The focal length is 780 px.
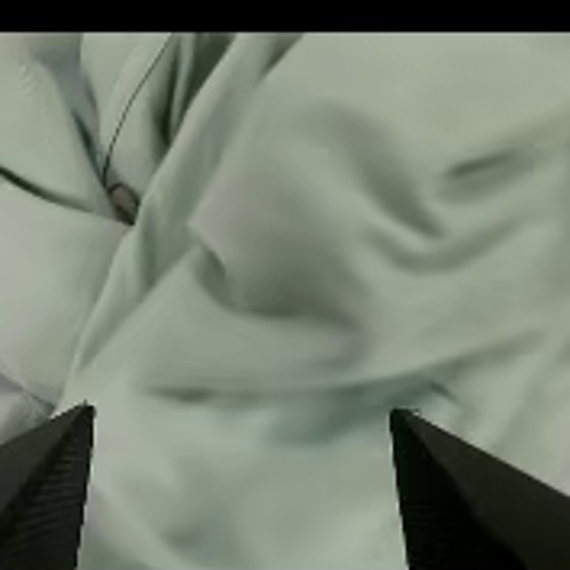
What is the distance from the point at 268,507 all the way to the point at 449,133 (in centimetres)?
14.4

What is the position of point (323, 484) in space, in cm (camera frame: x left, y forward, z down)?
(-1.4, 27.1, 7.0)

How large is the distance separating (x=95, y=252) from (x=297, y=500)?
0.370ft

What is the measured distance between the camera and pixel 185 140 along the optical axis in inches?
10.49

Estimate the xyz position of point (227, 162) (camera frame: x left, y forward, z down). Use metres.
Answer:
(0.020, 0.268, -0.042)

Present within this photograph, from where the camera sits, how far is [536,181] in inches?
10.70

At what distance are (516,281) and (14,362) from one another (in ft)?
0.586

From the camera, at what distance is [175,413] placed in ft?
0.891

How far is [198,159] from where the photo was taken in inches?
10.56

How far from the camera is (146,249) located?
26.9cm

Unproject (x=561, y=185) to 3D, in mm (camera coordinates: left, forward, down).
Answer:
(-95, 272, -34)

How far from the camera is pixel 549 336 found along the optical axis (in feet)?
0.893

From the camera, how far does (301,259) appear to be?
10.49 inches

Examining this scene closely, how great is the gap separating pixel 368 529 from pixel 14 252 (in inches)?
6.24

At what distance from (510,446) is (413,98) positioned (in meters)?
0.126

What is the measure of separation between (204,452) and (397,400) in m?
0.070

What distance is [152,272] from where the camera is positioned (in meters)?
0.271

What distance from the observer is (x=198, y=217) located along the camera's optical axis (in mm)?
269
